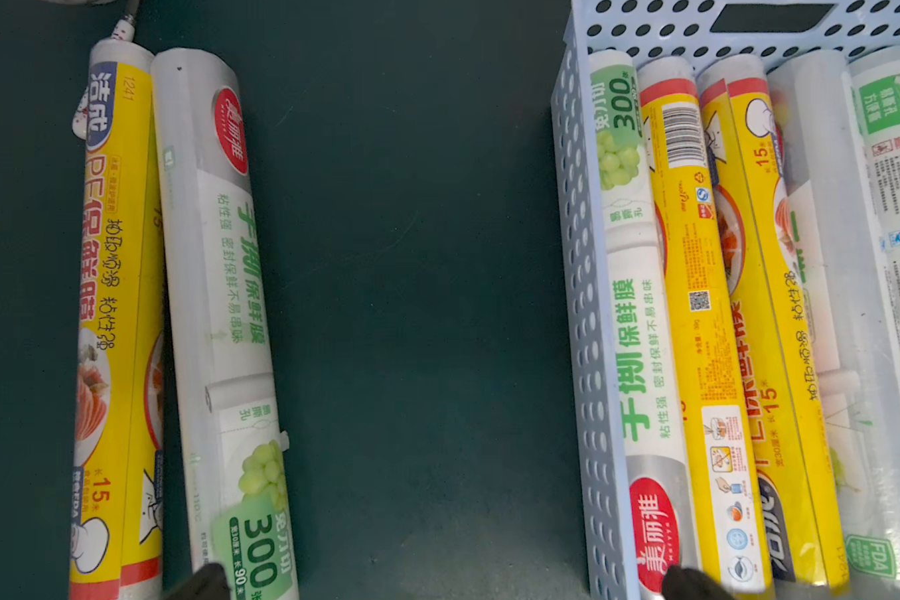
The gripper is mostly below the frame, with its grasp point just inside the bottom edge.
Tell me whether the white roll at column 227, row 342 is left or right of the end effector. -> Should be left.
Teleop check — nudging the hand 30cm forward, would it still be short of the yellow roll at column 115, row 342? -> No
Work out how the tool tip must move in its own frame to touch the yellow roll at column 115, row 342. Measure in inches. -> Go 7.1in to the left, 0.8in down and 5.9in forward.
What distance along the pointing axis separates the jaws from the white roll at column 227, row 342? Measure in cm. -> 14.5cm more.
